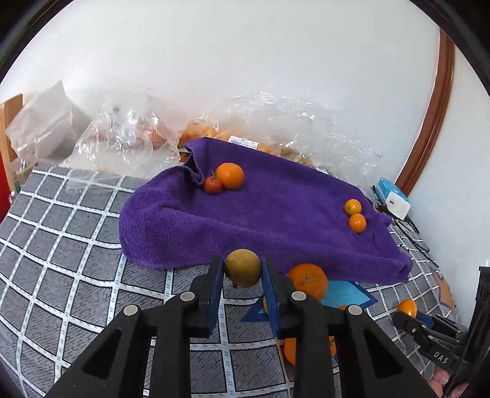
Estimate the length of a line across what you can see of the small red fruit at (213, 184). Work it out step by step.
Actual size ≈ 2.3 cm
Edge pixels: (203, 189), (220, 182)
Size in pixels = √((220 − 203)² + (189 − 182)²) = 18 px
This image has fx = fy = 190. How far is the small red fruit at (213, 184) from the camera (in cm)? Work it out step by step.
Distance from the camera = focal length × actual size / size in pixels = 190 × 2.3 / 18 = 24.3 cm
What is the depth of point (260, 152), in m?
0.315
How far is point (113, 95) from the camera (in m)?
0.325
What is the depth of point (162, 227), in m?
0.133
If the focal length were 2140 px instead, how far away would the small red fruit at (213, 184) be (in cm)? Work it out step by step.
Distance from the camera = focal length × actual size / size in pixels = 2140 × 2.3 / 18 = 273.4 cm
